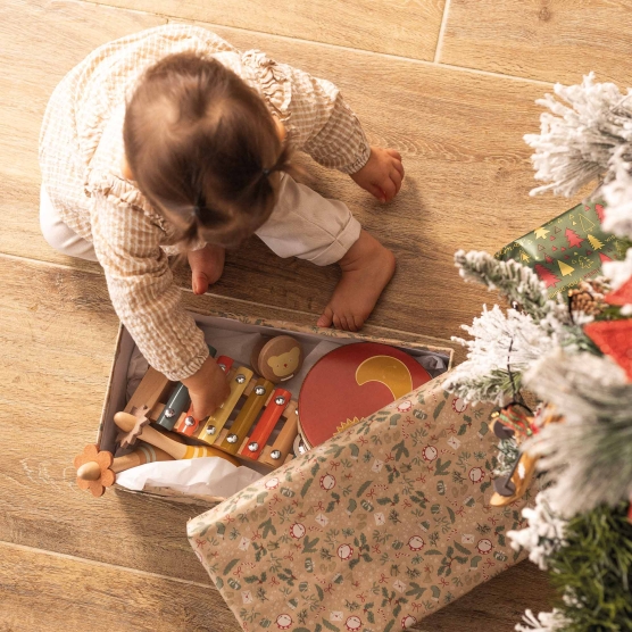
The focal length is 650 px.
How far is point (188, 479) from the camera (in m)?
0.81
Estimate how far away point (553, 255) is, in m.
0.76
